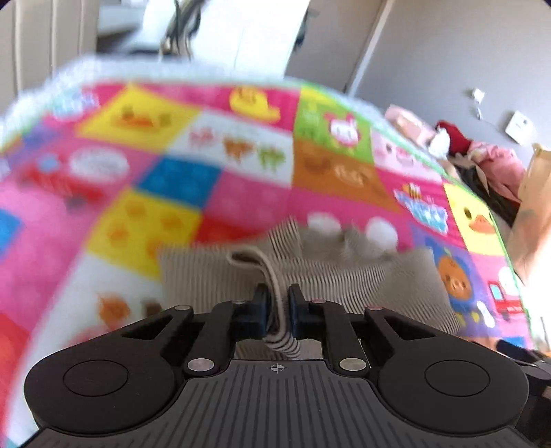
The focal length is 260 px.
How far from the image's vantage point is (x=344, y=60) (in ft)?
7.098

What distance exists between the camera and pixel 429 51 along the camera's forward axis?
138.9cm

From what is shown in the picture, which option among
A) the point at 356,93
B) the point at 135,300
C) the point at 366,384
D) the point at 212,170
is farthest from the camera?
the point at 356,93

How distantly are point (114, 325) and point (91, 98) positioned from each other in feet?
1.539

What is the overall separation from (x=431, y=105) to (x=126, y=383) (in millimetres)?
2061

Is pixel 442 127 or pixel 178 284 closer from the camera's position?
pixel 178 284

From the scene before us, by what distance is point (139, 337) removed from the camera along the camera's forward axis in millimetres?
75

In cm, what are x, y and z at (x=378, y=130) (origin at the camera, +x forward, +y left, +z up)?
(59.8, -26.6, 25.2)

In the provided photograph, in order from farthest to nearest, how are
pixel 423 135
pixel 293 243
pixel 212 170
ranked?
pixel 423 135 > pixel 212 170 > pixel 293 243

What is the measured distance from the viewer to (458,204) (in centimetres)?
49.0

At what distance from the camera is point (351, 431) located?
0.038m

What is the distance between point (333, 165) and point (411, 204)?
0.596 feet

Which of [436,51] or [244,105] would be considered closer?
[244,105]

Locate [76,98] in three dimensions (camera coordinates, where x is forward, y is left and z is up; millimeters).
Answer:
(351, 405, 262)

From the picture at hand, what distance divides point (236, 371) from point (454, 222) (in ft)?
1.842

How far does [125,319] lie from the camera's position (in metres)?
0.167

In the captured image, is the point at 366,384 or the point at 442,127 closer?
the point at 366,384

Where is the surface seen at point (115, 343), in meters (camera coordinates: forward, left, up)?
(0.061, 0.049, -0.035)

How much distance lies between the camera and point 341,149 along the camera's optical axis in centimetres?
52.6

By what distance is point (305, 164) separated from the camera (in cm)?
39.8

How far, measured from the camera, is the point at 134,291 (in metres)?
0.186

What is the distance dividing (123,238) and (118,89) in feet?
1.356

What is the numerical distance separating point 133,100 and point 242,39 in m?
1.532
